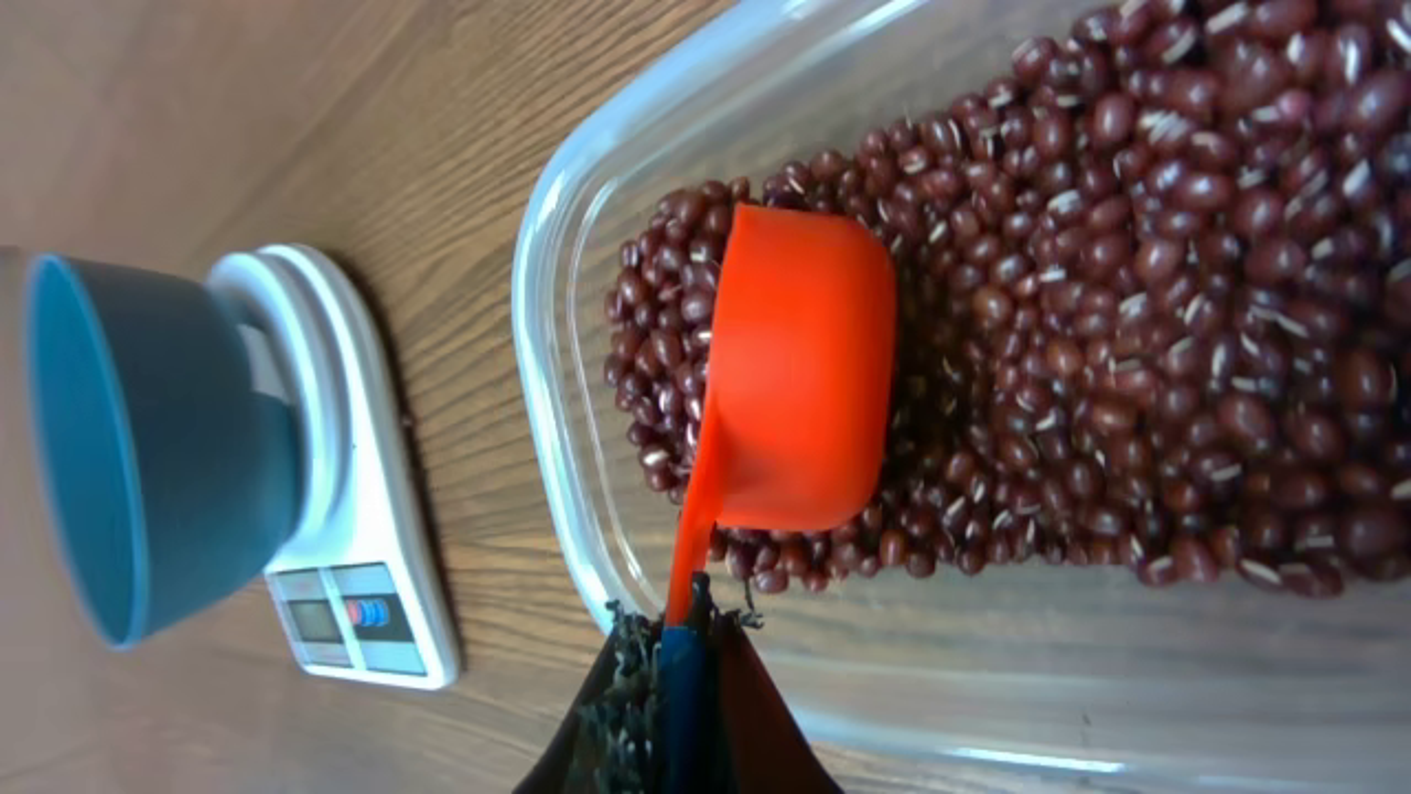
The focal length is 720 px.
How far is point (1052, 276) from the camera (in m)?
0.127
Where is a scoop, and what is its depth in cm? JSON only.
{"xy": [785, 470], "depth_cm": 11.8}
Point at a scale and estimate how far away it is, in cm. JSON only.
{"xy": [349, 572], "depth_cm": 33.7}
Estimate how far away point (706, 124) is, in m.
0.127
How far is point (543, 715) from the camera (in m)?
0.290
